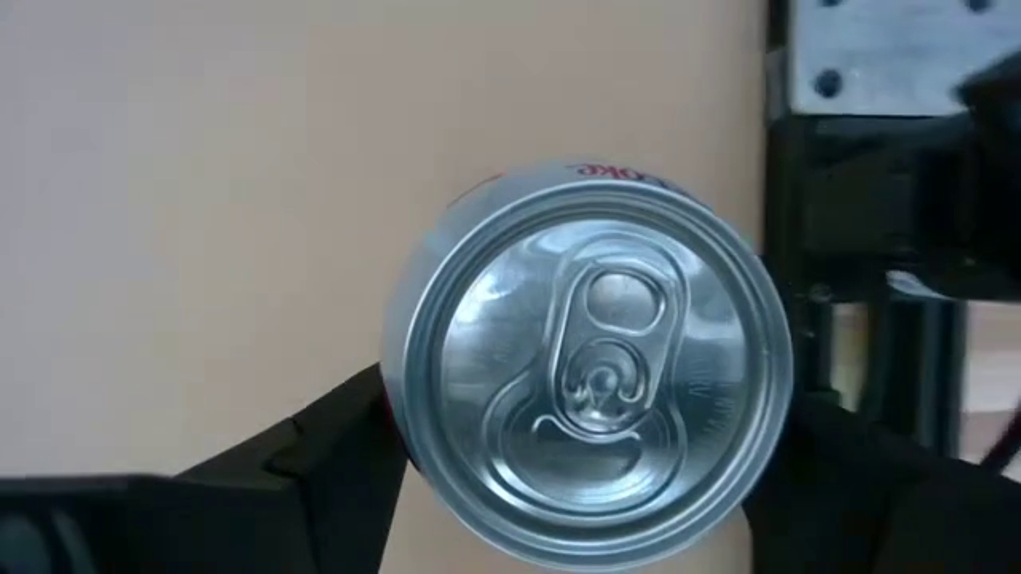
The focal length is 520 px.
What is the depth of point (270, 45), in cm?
17.6
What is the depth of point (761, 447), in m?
0.08
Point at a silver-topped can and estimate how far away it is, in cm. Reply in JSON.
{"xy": [586, 340], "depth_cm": 7.5}
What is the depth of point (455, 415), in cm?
7.6
